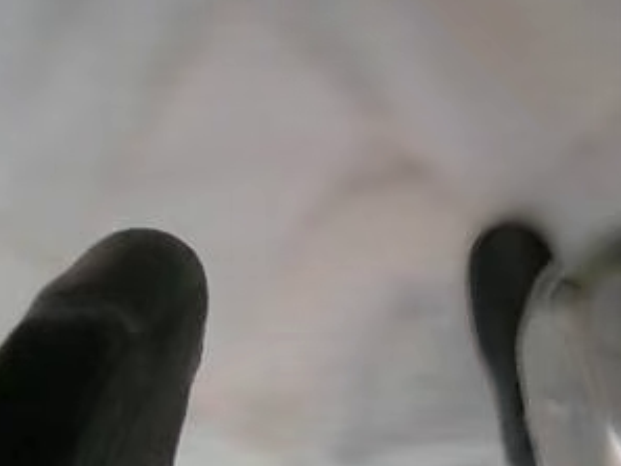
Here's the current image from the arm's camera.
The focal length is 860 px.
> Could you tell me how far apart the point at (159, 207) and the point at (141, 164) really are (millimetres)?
The distance separating the point at (159, 207) and the point at (141, 164) is roughly 35 millimetres.
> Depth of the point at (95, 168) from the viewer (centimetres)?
The point at (95, 168) is at a depth of 64.0 centimetres.
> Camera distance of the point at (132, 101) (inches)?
From the lens, the point at (132, 101) is about 25.0 inches away.
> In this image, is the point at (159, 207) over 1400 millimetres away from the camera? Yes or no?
no
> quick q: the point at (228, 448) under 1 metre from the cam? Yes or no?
yes
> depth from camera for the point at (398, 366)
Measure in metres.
The range from the camera to the point at (398, 366) is 0.599 metres.
